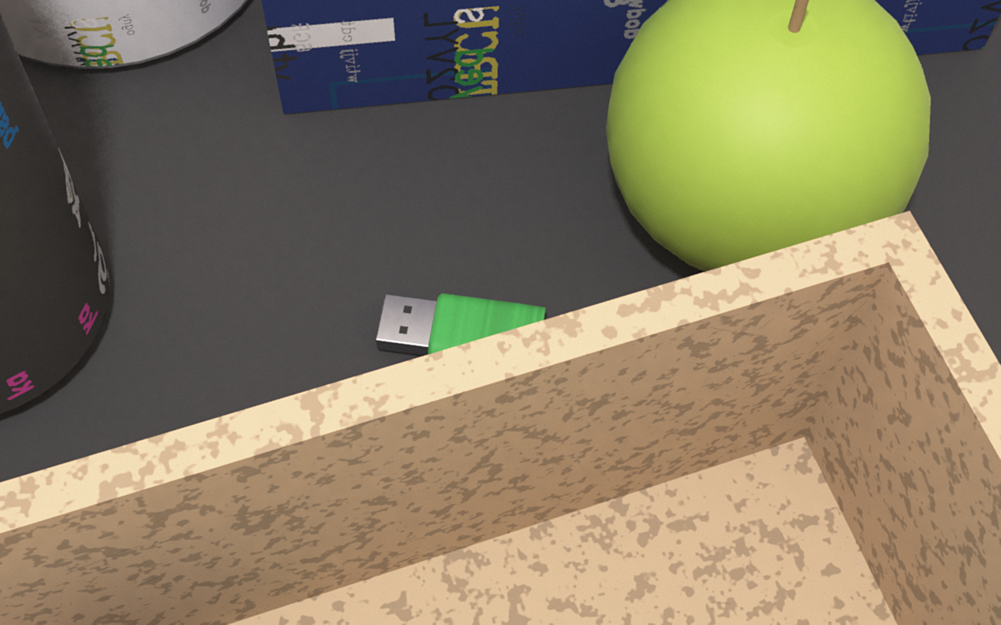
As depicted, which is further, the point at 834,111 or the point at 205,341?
the point at 205,341

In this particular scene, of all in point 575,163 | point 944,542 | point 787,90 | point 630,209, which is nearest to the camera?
point 944,542

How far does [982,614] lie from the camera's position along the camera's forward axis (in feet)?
0.808

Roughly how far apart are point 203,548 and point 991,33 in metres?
0.243

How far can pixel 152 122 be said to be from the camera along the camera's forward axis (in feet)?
1.140

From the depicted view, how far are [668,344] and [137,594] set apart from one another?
0.105m

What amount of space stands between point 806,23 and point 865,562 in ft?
0.363

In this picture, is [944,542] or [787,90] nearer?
[944,542]

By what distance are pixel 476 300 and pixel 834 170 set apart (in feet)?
0.276

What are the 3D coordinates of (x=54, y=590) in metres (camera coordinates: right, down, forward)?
(-0.076, 0.047, 0.240)

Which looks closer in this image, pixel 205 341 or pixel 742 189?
pixel 742 189

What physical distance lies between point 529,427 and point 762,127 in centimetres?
7.8

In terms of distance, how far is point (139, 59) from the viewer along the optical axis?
35.0cm

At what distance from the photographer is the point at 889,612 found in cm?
28.6

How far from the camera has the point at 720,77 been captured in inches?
11.03

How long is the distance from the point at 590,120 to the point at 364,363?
8.6cm

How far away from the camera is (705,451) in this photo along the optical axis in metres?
0.291

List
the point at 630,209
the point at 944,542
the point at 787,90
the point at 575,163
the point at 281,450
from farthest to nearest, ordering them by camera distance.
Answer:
the point at 575,163 → the point at 630,209 → the point at 787,90 → the point at 944,542 → the point at 281,450

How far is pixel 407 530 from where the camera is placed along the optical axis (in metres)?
0.272

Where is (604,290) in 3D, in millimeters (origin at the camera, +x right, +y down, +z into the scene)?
(24, -5, 326)

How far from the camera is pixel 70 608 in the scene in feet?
0.817

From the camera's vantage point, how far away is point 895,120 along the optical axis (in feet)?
0.928

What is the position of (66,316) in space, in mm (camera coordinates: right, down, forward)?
(-91, 1, 295)
